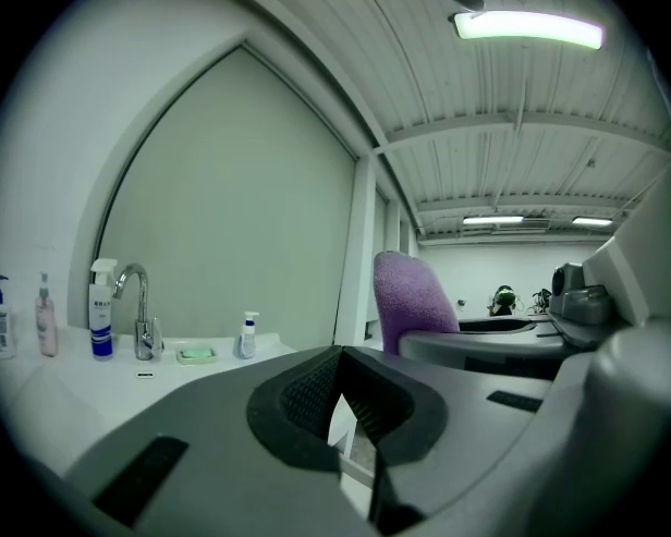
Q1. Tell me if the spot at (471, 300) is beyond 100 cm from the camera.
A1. Yes

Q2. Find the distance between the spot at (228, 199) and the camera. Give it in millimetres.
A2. 669 mm

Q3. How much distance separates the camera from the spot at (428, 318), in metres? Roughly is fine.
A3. 0.10 m

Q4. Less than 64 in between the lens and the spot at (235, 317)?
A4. Yes

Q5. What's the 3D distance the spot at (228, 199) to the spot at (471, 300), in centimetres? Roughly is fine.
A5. 465 cm

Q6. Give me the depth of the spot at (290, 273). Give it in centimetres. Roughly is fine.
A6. 101 cm

